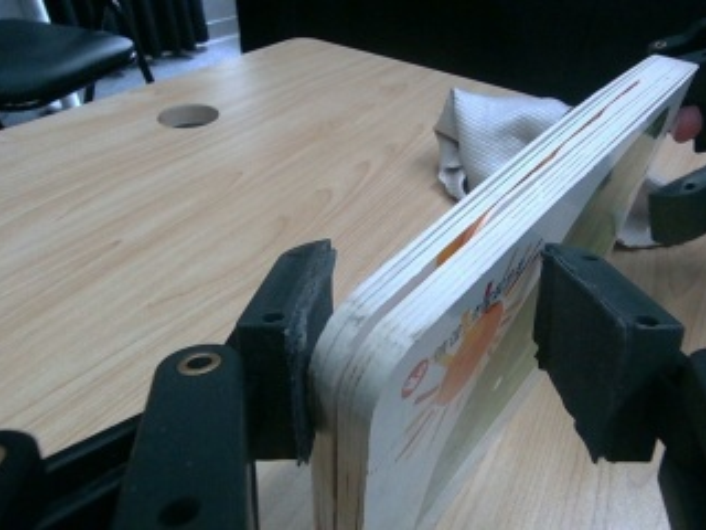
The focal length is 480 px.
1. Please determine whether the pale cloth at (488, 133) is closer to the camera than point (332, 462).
no
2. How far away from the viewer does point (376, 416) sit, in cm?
about 7.1 cm
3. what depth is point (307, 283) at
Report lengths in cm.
about 8.6 cm
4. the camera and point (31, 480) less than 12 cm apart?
yes
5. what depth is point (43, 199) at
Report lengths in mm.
about 316 mm
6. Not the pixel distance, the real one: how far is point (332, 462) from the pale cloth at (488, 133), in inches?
about 10.7 in
